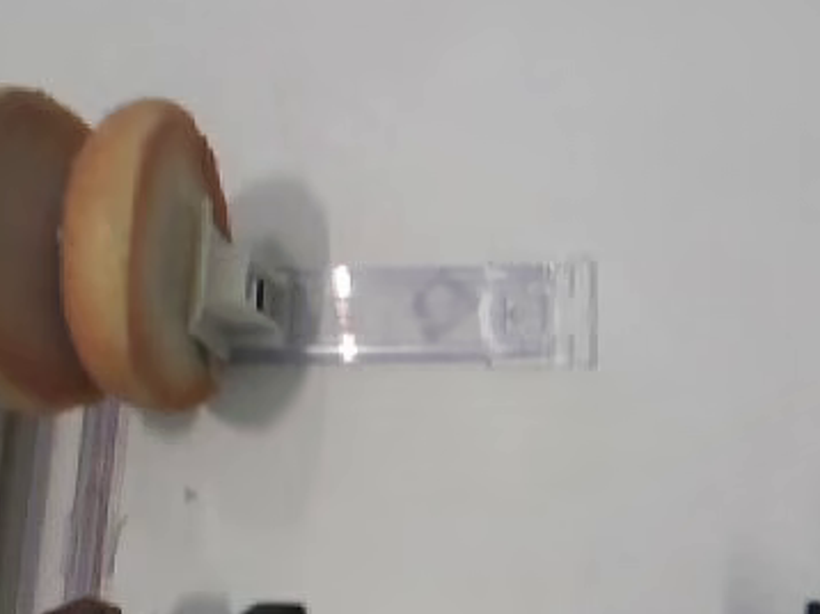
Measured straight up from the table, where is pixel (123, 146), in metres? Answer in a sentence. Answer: Its height is 0.094 m.
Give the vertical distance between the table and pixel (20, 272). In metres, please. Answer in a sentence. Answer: Its height is 0.084 m.
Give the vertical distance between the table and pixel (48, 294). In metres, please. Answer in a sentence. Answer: Its height is 0.072 m.
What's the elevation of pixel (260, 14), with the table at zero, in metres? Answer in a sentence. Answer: Its height is 0.000 m.
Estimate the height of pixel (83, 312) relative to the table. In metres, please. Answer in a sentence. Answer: It's 0.089 m up.
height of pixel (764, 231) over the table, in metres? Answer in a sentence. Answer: Its height is 0.000 m.
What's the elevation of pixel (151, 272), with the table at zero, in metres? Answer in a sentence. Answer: It's 0.079 m up.
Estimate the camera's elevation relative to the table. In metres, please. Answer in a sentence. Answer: It's 0.371 m up.
